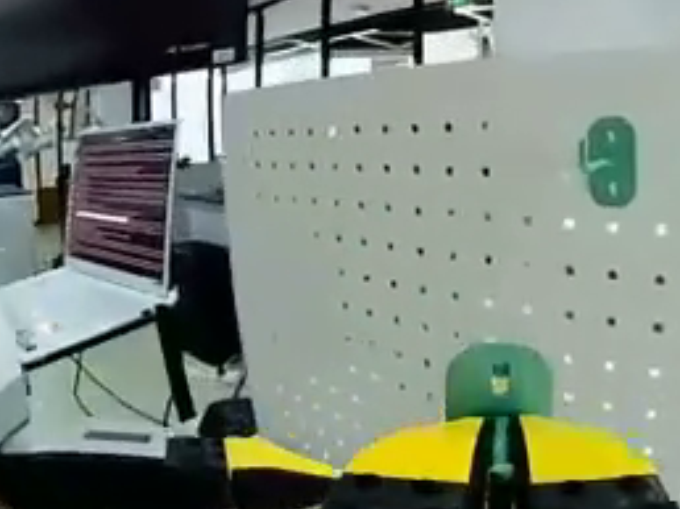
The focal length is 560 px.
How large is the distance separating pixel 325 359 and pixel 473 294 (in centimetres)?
16.8

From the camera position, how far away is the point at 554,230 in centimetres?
27.8

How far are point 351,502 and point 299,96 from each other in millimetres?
372

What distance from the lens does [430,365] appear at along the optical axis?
0.370 metres

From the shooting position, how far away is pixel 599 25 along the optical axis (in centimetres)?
230.6

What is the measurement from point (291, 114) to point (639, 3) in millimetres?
2520

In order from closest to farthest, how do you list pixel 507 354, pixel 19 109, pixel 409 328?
pixel 507 354 < pixel 409 328 < pixel 19 109

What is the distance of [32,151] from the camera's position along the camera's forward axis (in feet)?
13.124

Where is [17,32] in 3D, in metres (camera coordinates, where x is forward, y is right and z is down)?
(0.771, -0.566, -0.323)

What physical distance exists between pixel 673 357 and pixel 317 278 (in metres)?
0.269

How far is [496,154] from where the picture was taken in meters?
0.295

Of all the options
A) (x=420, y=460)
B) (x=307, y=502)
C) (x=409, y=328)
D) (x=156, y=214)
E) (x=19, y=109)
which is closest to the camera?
(x=420, y=460)

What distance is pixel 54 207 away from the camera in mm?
4366

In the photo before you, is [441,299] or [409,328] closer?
[441,299]

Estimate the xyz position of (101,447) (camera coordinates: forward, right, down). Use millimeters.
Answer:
(184, -91, 72)

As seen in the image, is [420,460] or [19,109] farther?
[19,109]

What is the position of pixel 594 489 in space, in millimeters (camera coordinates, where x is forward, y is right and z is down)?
(76, 37, 39)

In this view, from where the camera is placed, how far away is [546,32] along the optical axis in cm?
251.2

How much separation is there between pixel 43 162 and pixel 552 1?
13.428 feet

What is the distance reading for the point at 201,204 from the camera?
3125 millimetres

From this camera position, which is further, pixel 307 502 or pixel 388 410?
pixel 388 410

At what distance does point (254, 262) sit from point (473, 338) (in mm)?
235

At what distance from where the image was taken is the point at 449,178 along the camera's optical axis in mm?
323
